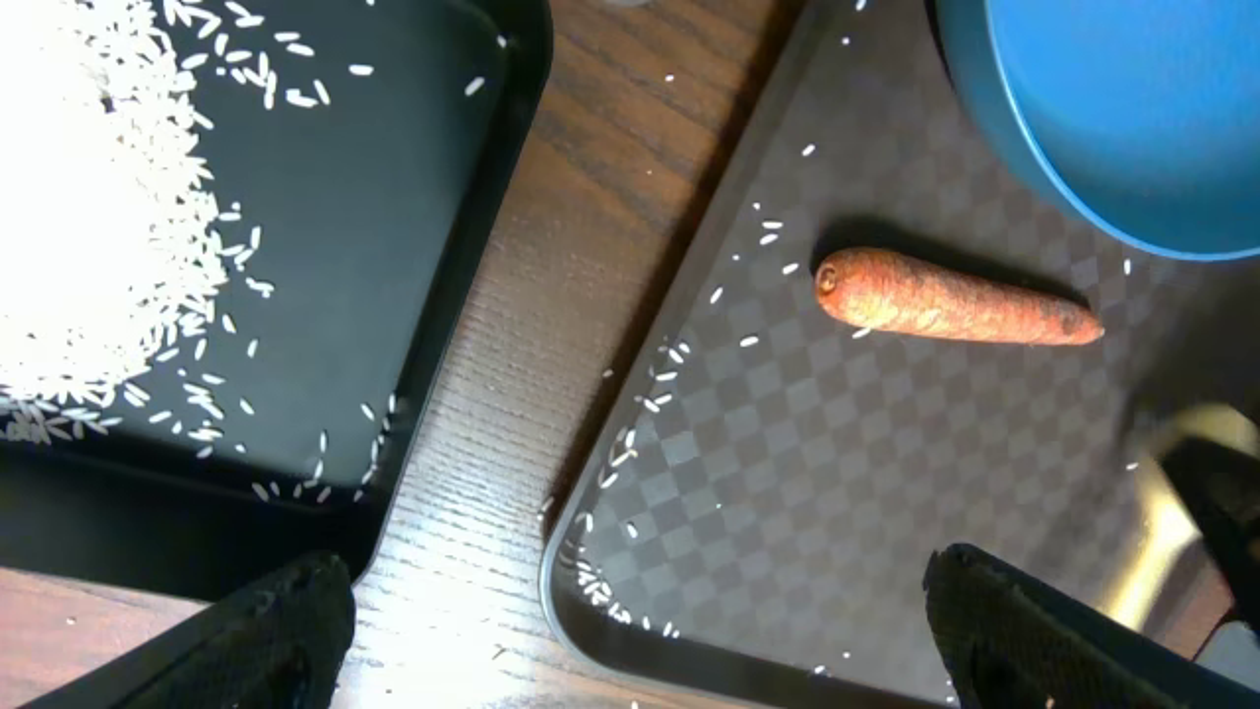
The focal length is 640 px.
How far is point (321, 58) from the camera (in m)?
0.176
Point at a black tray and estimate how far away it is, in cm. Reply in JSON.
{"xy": [841, 451], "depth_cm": 24.9}
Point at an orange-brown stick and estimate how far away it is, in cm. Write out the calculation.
Position in the image: (881, 288)
Endpoints: (953, 338), (963, 274)
Size in pixels = sqrt((963 - 953)^2 + (338 - 274)^2) = 65 px
True size: about 2.2 cm
Distance = focal length * true size / size in pixels = 640 * 2.2 / 65 = 21.7 cm
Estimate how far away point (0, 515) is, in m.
0.169
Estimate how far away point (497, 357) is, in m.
0.212
